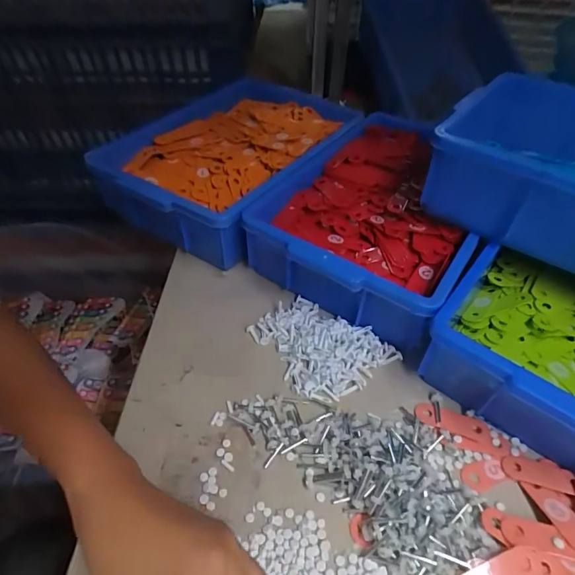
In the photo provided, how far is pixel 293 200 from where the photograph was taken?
1.682 feet

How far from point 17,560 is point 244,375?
0.268 meters

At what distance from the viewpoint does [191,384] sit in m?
0.417

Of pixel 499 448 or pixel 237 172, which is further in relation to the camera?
pixel 237 172

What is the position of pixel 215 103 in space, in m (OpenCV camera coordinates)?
(-0.122, -0.311, 0.671)

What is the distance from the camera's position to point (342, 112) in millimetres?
642

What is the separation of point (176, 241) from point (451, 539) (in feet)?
1.428

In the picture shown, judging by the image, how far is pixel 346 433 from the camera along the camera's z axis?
37.9 centimetres

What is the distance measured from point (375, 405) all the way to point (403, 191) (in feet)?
0.912

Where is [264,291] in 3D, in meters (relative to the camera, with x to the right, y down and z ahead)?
(-0.030, 0.005, 0.506)

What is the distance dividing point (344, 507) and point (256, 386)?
0.139 meters

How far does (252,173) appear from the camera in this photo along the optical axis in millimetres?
555

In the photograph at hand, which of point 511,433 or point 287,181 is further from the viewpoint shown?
point 287,181

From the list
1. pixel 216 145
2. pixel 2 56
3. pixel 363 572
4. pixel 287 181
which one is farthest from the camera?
pixel 2 56

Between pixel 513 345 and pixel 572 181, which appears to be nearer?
pixel 572 181

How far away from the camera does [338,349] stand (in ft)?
1.417

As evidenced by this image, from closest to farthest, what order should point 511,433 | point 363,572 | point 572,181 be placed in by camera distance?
point 363,572 < point 572,181 < point 511,433

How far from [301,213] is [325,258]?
0.112 meters

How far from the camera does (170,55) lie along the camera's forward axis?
2.458 feet

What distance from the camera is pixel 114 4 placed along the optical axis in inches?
28.60

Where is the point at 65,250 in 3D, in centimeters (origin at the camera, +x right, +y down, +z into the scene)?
(-55.8, -9.4, 99.8)

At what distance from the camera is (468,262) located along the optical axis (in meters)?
0.414

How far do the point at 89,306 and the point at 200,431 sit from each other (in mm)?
817
